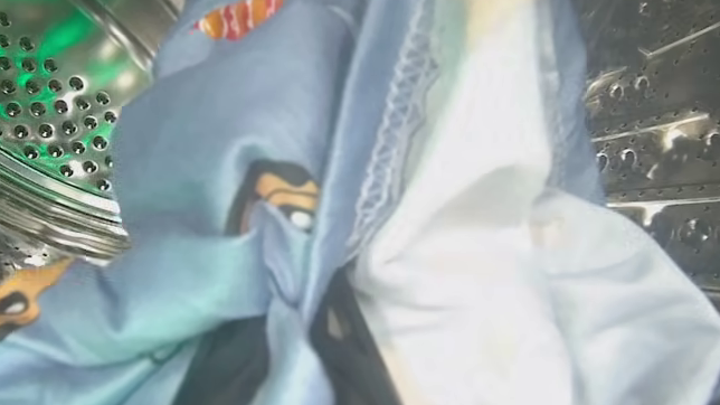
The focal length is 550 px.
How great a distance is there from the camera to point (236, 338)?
0.08 metres

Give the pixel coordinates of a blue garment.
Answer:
(256, 119)

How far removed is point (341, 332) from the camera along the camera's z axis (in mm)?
77

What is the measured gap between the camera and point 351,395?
0.07 metres

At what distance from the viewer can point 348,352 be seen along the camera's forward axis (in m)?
0.07
